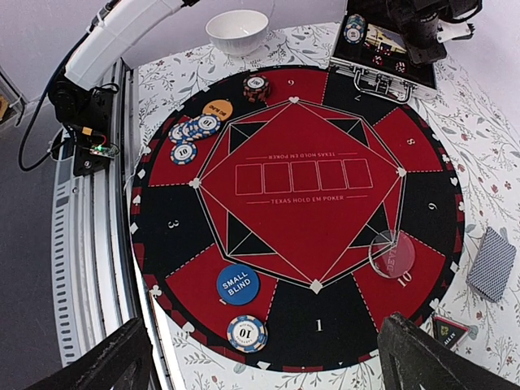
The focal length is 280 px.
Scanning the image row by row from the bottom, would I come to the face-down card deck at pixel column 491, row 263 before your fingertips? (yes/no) no
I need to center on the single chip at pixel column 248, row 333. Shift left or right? left
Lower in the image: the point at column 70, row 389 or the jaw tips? the point at column 70, row 389
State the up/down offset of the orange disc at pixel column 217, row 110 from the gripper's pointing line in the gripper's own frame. up 3 centimeters
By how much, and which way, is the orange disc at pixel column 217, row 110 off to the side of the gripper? left 7 centimeters
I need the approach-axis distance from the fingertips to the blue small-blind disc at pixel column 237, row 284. 17 centimeters
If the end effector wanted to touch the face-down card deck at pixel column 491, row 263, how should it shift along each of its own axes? right 30 centimeters / down 11 centimeters / forward 14 centimeters
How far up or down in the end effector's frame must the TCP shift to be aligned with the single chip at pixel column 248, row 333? down 16 centimeters
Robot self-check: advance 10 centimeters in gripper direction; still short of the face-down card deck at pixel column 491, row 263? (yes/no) yes
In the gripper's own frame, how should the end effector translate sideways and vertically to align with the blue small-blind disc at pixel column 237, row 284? left 3 centimeters / down 14 centimeters
